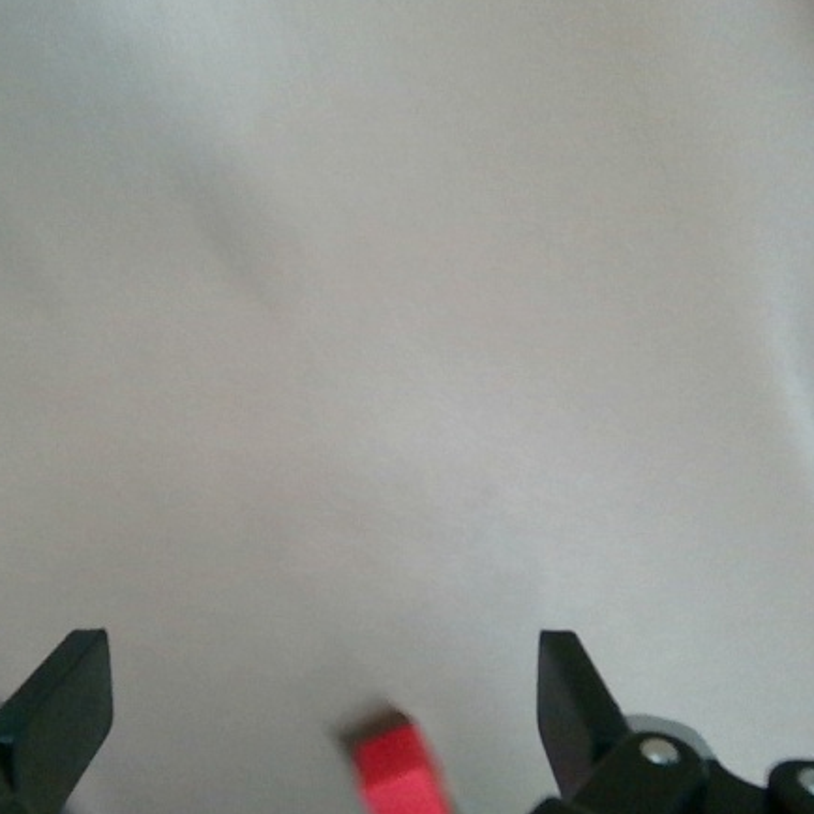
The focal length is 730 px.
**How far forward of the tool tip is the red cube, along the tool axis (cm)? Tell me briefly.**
Looks like 18.1 centimeters.

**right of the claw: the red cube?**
Yep.

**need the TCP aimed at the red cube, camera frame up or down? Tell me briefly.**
Down in the wrist-cam view.

